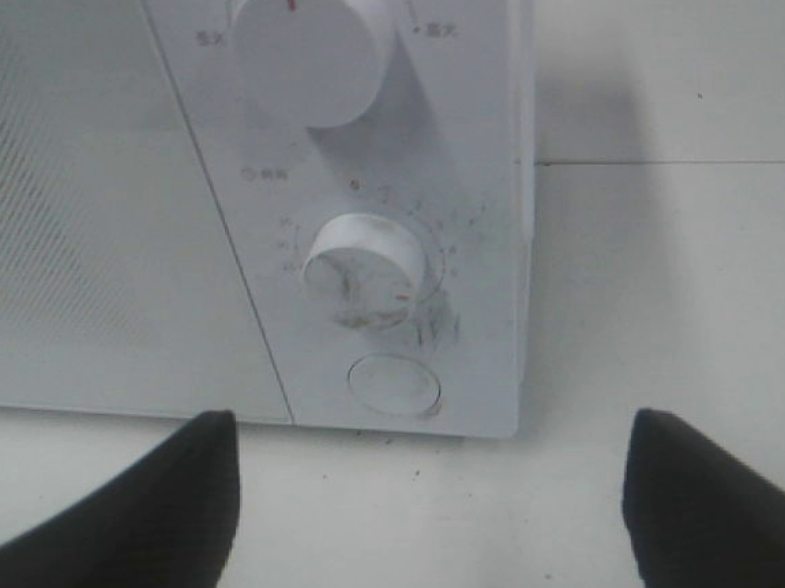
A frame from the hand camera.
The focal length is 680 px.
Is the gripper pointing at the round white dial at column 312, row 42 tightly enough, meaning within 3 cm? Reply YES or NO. NO
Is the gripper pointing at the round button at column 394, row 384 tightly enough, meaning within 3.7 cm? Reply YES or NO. NO
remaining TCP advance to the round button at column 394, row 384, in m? 0.126 m
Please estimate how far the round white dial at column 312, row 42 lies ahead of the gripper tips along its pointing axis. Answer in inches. 2.6 in
